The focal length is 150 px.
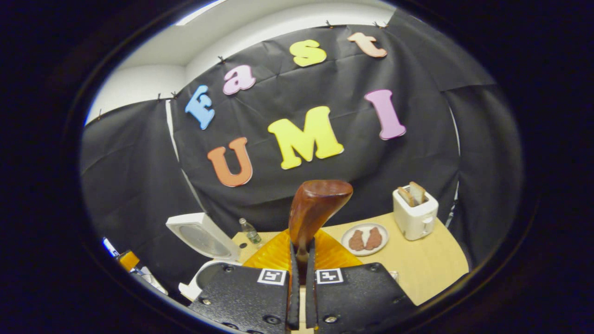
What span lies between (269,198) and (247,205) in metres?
0.17

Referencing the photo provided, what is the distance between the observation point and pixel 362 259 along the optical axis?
1.400 ft

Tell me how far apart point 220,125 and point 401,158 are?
1.08 m

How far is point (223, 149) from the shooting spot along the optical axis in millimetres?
839

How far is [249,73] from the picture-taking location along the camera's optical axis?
72.7 cm

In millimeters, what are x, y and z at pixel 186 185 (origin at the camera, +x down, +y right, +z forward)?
(130, -791, 831)

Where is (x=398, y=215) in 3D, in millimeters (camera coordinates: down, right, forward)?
(219, 416, 492)

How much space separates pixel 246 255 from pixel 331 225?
527mm

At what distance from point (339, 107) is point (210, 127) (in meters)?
0.79

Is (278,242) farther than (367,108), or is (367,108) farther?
(367,108)

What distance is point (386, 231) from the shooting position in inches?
19.43

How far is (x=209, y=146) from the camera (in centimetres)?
82.4

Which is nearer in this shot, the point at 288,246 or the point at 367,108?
the point at 288,246

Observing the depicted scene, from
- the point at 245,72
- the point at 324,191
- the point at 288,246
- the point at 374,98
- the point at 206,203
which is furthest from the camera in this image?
the point at 206,203

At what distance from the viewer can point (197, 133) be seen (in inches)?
31.44

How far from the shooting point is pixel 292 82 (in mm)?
720

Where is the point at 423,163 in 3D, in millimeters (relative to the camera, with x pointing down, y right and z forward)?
(-36, 723, 636)

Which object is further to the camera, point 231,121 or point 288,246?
point 231,121

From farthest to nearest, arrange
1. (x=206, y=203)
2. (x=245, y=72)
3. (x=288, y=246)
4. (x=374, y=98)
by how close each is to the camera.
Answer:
(x=206, y=203)
(x=245, y=72)
(x=374, y=98)
(x=288, y=246)

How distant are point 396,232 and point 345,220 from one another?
35.8 centimetres

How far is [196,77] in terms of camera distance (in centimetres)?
70.6

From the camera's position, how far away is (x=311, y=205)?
78 millimetres

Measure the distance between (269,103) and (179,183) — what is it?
888 mm
